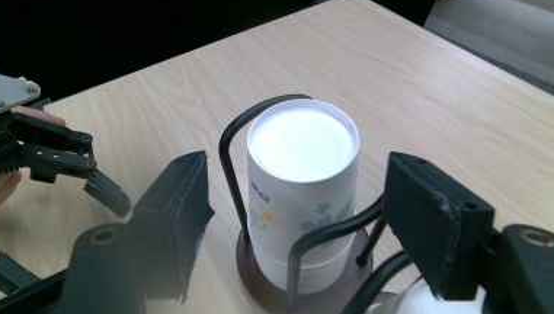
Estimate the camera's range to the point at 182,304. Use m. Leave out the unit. 0.240
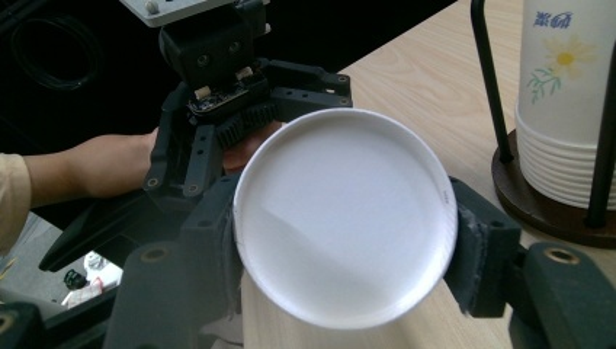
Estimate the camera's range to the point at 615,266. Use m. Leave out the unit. 0.156
